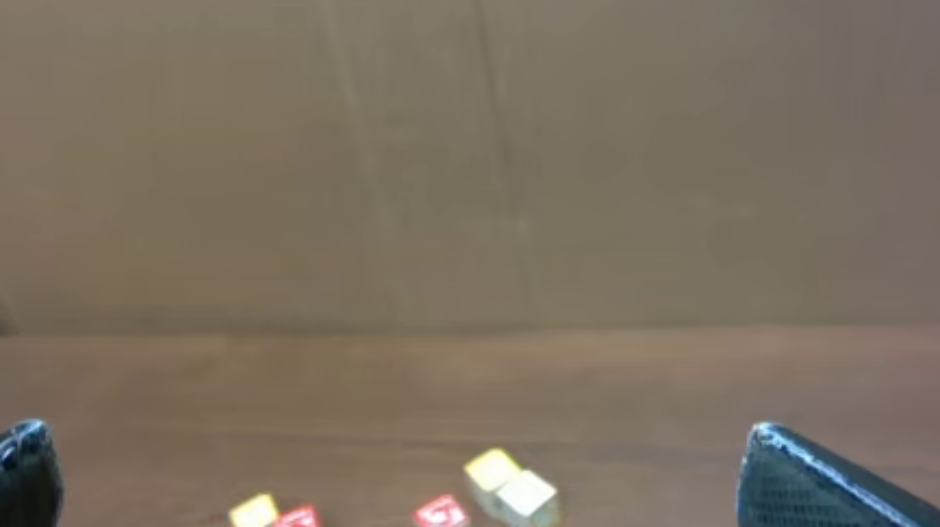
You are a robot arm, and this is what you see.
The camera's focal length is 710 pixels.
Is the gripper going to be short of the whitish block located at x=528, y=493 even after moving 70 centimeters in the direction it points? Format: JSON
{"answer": false}
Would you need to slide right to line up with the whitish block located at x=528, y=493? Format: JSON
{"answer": true}
